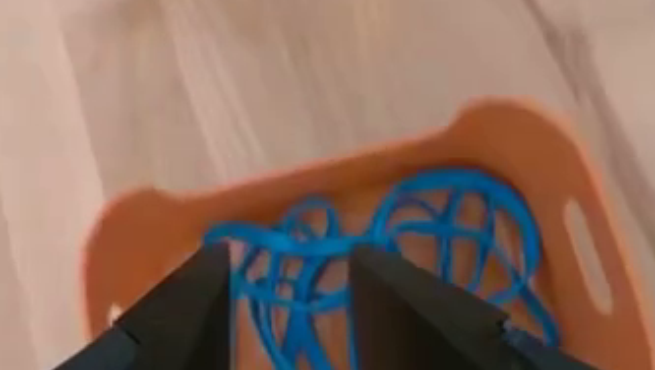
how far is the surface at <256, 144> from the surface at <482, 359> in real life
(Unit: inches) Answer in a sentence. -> Measured in 3D, the distance from the surface at <482, 359> to the surface at <256, 144> is 7.8 in.
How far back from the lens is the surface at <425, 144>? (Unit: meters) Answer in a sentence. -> The surface at <425, 144> lies at roughly 0.220 m from the camera.
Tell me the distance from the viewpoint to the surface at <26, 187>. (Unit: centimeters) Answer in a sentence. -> In this image, the depth of the surface at <26, 187> is roughly 26.2 cm.
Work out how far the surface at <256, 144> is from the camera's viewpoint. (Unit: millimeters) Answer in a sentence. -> The camera sees the surface at <256, 144> at a depth of 259 mm.
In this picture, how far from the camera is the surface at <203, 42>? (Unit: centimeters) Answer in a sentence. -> The range from the camera to the surface at <203, 42> is 27.1 cm.
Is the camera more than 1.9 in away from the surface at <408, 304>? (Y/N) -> Y
